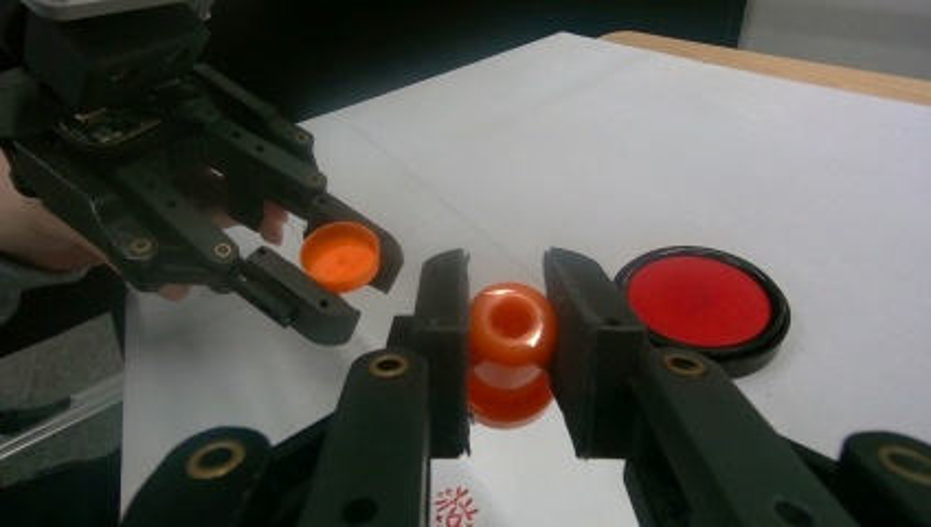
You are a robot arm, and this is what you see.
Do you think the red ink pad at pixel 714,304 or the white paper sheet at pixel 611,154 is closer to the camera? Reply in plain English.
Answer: The red ink pad is in front.
